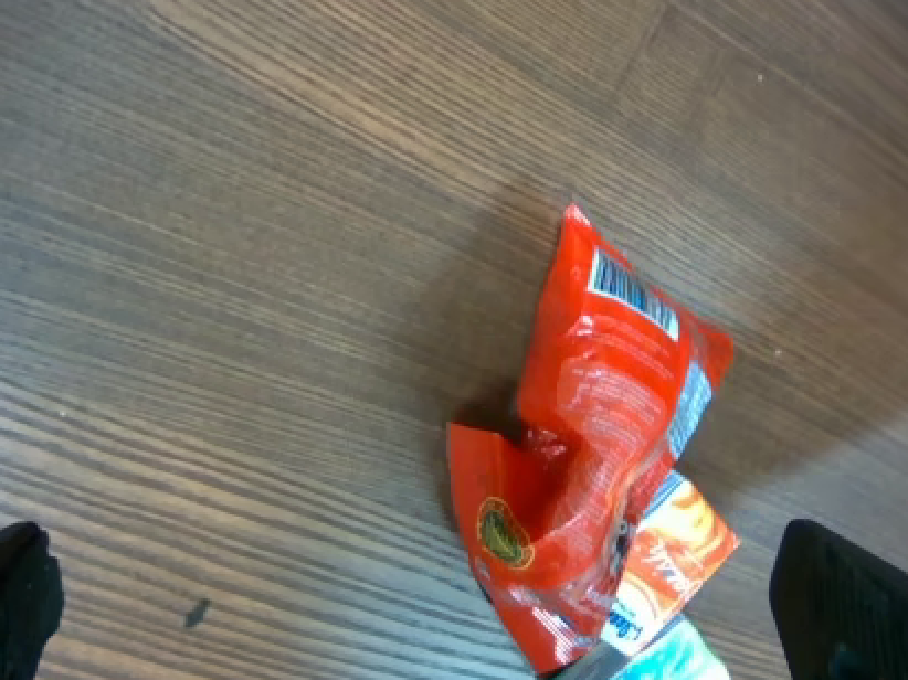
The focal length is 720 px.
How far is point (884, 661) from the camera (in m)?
0.073
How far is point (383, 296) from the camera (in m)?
0.261
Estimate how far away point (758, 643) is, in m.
0.366
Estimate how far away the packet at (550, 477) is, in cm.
26.9
